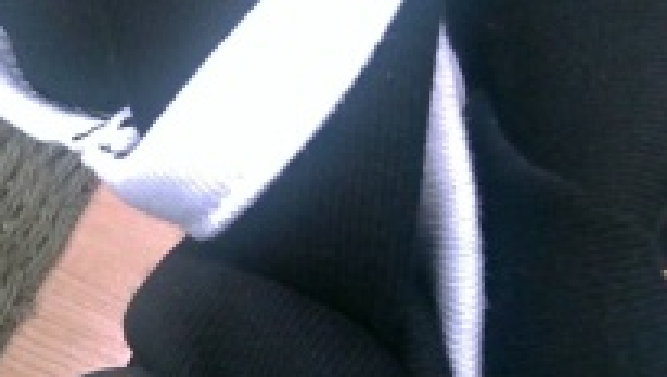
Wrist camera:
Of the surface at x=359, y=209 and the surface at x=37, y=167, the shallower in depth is the surface at x=359, y=209.
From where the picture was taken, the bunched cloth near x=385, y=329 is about 2.7 inches away.
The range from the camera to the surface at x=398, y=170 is 2.6 inches.
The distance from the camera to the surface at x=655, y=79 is 2.8 inches.
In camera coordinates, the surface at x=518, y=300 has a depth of 2.7 inches.
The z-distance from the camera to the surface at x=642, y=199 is 2.8 inches.
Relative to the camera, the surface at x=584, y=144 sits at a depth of 2.8 inches.
